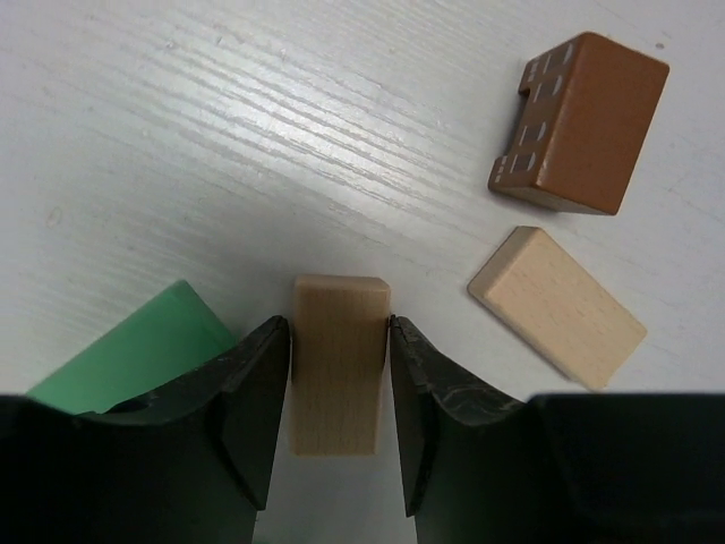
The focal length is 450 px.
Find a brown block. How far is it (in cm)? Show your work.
Position in the image: (593, 91)
Edge pixels: (524, 105), (642, 144)
Size in pixels = √((642 - 524)² + (144 - 105)²) = 124 px
Actual size ≈ 3.5 cm
Depth = focal length × actual size / size in pixels = 450 × 3.5 / 124 = 12.7 cm
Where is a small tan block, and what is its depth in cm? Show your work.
Position in the image: (537, 289)
Edge pixels: (496, 253), (623, 362)
Size in pixels = √((623 - 496)² + (362 - 253)²) = 167 px
Actual size ≈ 6.0 cm
Depth = focal length × actual size / size in pixels = 450 × 6.0 / 167 = 16.2 cm
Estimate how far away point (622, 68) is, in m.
0.122
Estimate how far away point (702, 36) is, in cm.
15.4
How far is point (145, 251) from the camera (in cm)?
14.1
